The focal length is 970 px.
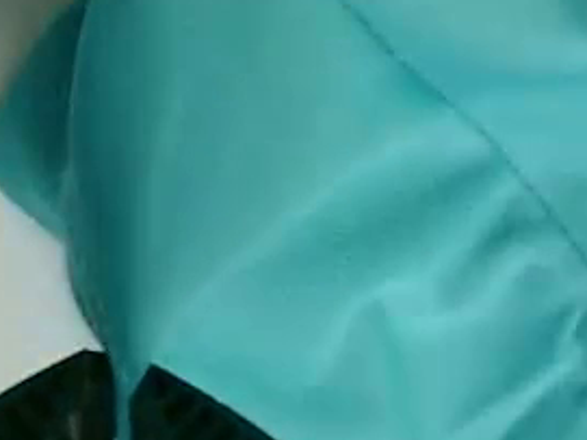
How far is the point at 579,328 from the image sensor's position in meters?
0.181

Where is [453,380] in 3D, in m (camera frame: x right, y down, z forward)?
(0.028, 0.029, 0.178)

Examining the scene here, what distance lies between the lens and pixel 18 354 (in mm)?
169

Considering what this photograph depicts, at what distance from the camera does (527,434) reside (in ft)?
0.601

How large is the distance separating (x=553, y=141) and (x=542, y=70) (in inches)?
0.50

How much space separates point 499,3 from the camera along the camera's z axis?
16.7cm

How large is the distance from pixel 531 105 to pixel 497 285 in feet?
0.103

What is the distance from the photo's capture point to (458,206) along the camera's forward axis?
0.565 ft

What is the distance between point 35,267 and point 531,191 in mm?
87

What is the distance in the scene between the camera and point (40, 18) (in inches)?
6.20

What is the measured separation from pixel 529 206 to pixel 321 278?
0.039 m

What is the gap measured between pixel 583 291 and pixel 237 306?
63mm

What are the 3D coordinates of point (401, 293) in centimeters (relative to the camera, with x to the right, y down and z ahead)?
(1.8, 1.3, 17.1)

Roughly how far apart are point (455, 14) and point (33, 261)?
0.082 m

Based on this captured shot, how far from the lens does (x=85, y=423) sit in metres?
0.122

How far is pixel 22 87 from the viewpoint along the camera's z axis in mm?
159

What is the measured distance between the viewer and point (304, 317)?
0.545ft

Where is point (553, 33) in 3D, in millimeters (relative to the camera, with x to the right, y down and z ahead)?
(42, -31, 169)
